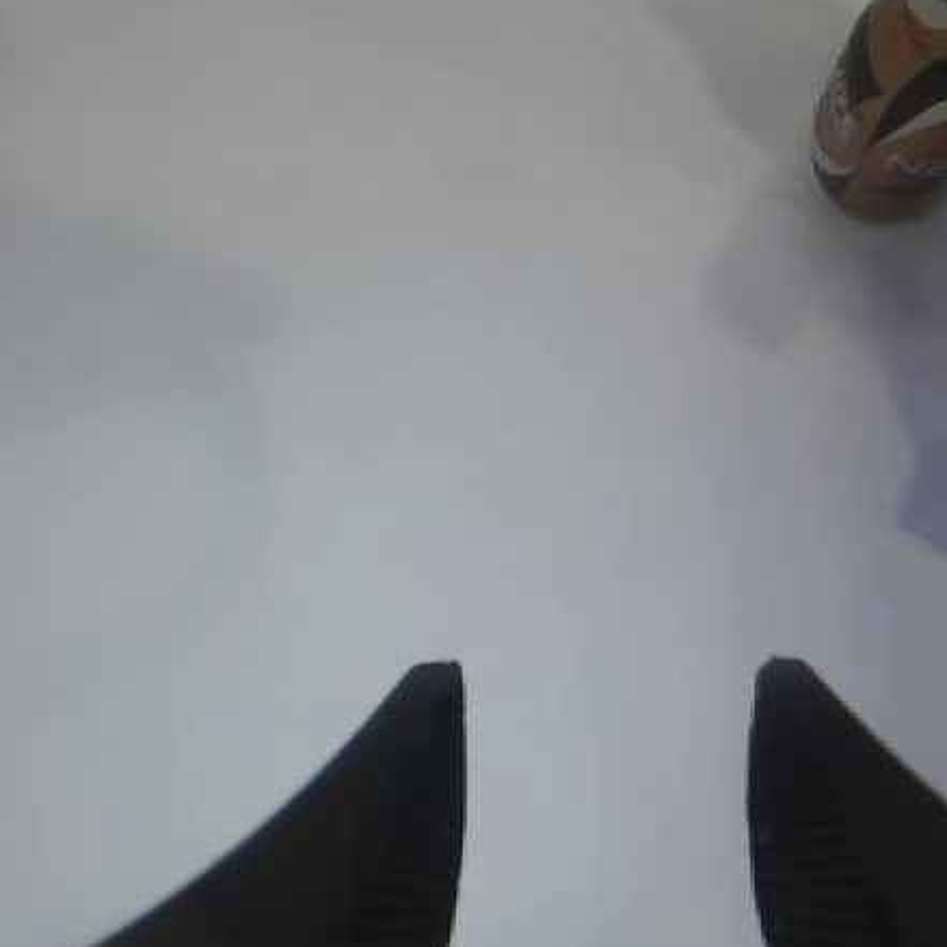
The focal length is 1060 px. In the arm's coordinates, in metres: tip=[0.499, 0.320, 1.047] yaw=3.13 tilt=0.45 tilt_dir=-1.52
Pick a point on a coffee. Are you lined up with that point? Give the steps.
Coffee: at (928, 94)
Spot straight below the gripper: (616, 604)
Gap right in the picture ~ 0.086 m
Gap up in the picture ~ 0.147 m
Picture right, in the arm's axes = (cos(yaw), sin(yaw)) = (cos(3.13), sin(3.13)) = (-1.000, 0.012)
Picture up, in the arm's axes = (-sin(yaw), cos(yaw)) = (-0.012, -1.000)
Move = gap right * picture right + gap up * picture up = 0.086 * (-1.000, 0.012) + 0.147 * (-0.012, -1.000) = (-0.088, -0.146) m
Goal = tip + move = (0.499, 0.320) + (-0.088, -0.146) = (0.411, 0.174) m
Distance to move = sqrt((-0.088)**2 + (-0.146)**2) = 0.170 m
Lined up (within 0.02 m)? 0.170 >= 0.02, so no
